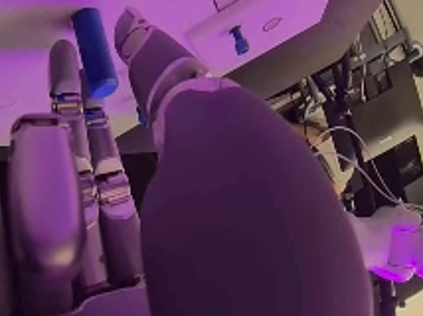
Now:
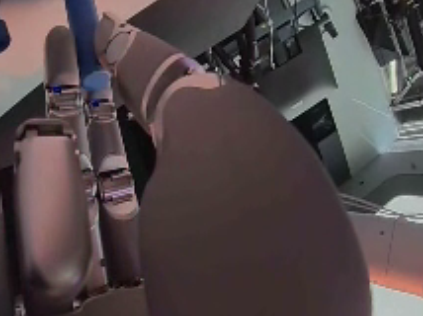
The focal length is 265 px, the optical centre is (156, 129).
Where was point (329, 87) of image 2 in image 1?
[417, 124]
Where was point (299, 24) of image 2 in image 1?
[390, 59]
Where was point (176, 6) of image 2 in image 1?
[300, 40]
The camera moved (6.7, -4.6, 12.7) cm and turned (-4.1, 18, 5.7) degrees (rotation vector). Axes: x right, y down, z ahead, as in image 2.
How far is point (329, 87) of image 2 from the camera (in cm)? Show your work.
Match in image 1: (417, 124)
Lens distortion: too large to triangulate
Estimated depth ≈ 129.1 cm
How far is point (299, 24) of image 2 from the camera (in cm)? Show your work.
Match in image 1: (390, 59)
Lens distortion: too large to triangulate
Estimated depth ≈ 138.0 cm
